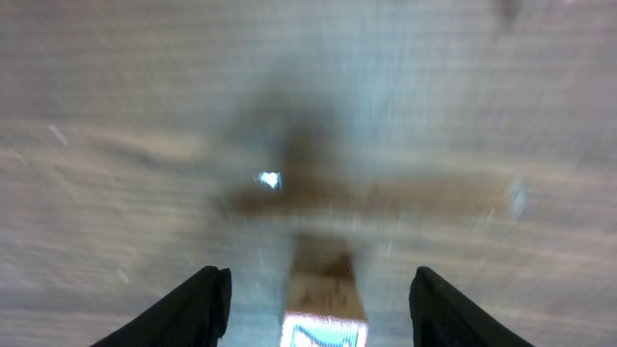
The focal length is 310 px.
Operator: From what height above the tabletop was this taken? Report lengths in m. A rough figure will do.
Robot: The camera is 0.13 m above the tabletop.
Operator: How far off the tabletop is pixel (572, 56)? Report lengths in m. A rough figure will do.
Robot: Relative to the tabletop, the height of pixel (572, 56) is 0.00 m.
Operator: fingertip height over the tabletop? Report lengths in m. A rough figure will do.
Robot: The tool tip's height over the tabletop is 0.04 m.
